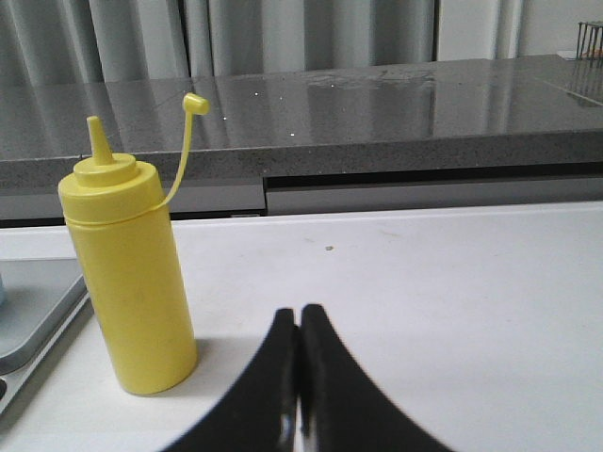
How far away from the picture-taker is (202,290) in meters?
0.472

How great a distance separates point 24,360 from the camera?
1.173ft

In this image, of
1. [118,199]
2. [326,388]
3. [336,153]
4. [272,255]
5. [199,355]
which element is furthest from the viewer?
[336,153]

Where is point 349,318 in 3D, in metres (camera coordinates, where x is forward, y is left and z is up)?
(0.413, -0.045, -0.092)

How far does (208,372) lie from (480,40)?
1.013m

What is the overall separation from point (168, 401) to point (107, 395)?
1.92 inches

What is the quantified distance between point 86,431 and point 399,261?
1.056 feet

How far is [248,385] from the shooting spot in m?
0.078

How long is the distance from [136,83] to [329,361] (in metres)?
1.111

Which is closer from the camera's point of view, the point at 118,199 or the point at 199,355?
the point at 118,199

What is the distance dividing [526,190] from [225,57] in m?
0.794

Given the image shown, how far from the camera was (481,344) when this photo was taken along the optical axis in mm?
373

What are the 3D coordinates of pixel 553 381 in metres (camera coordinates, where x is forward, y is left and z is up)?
(0.333, -0.181, -0.118)

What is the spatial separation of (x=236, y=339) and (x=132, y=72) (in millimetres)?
983

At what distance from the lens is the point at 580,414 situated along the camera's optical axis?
12.05 inches

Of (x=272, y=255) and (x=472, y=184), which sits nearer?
(x=272, y=255)

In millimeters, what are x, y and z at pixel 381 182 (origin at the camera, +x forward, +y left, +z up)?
(618, -110, 44)

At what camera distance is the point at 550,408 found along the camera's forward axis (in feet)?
1.028

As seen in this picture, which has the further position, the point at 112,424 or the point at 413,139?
the point at 413,139

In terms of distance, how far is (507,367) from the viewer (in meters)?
0.348

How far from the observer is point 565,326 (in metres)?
0.384

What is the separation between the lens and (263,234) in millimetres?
572

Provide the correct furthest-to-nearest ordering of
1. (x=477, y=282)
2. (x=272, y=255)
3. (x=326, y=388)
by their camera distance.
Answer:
(x=272, y=255) → (x=477, y=282) → (x=326, y=388)
